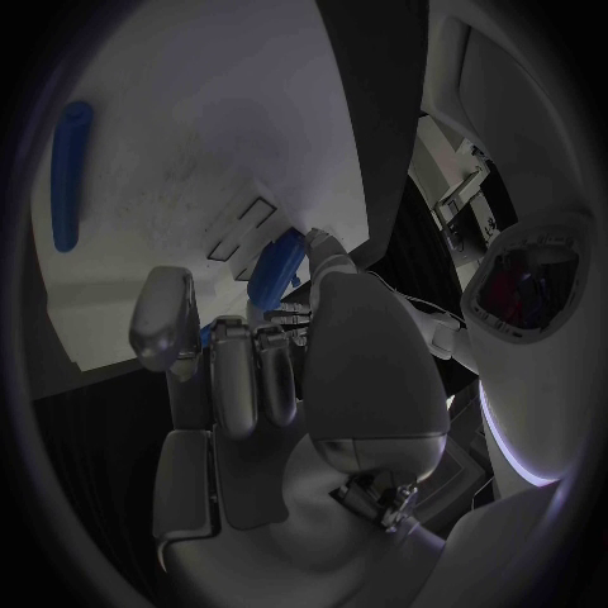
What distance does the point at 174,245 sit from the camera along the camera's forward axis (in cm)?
9.9

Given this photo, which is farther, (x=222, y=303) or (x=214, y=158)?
(x=222, y=303)

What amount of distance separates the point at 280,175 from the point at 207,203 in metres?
0.050

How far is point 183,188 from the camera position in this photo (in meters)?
0.072

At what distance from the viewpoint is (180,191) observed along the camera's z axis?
0.237 feet

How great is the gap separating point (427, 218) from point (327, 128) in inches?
55.47

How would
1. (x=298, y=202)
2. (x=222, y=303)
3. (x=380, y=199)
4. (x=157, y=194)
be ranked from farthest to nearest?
(x=222, y=303) → (x=380, y=199) → (x=298, y=202) → (x=157, y=194)

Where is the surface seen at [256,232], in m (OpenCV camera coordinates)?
(-0.031, -0.042, 0.119)

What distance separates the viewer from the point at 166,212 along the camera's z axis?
0.249ft

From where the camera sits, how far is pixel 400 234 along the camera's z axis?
112.8cm

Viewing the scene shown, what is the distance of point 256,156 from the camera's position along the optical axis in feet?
0.265

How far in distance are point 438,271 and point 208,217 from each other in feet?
4.765

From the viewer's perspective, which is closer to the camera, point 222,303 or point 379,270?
point 222,303

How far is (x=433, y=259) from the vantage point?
1.034 metres

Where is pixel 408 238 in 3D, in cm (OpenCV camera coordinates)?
(82.9, -39.5, 110.8)

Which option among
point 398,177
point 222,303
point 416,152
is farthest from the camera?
point 416,152

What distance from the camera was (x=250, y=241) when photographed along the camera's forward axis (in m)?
0.124

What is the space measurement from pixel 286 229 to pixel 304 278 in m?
0.206

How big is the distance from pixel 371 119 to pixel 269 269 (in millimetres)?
119

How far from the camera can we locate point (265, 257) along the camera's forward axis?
0.134 metres

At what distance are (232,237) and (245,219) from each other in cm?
1.6

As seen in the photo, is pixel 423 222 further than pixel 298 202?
Yes

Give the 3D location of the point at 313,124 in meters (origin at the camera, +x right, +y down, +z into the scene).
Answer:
(0.008, -0.082, 0.078)
